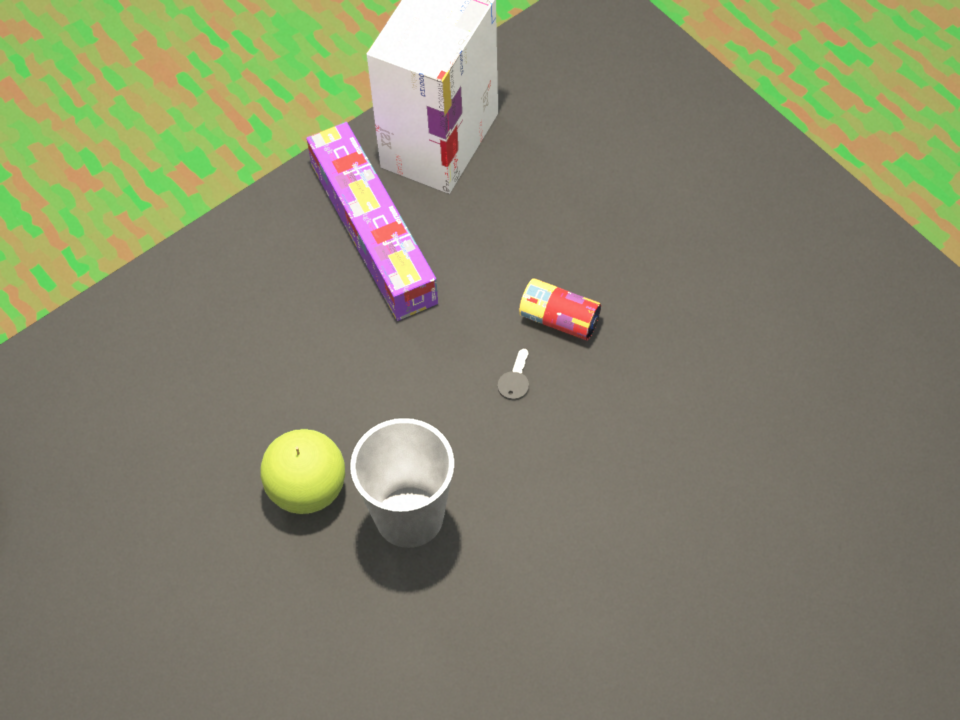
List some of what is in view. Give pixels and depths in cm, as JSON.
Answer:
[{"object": "cup", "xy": [404, 479], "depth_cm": 133.2}]

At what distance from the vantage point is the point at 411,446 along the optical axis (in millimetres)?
1295

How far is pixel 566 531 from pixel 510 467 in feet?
0.235

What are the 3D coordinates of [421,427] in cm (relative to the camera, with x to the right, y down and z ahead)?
(-4.4, 5.1, 127.1)

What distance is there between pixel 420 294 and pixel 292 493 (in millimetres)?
216

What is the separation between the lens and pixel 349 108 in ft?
8.262

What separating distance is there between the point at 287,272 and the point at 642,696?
0.478 m

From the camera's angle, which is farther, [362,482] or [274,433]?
[274,433]

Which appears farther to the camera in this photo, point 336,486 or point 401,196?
point 401,196

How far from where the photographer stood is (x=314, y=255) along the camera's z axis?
4.792 ft

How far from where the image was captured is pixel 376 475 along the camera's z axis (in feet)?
4.283

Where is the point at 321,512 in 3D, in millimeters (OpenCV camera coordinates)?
(-126, 121, 1336)

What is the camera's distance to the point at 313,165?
1500 mm

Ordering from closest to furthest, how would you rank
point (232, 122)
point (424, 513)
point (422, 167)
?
point (424, 513), point (422, 167), point (232, 122)

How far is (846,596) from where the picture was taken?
129.1 cm

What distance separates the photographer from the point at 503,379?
4.560 feet

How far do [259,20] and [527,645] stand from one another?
1573mm

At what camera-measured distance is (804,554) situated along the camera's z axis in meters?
1.309
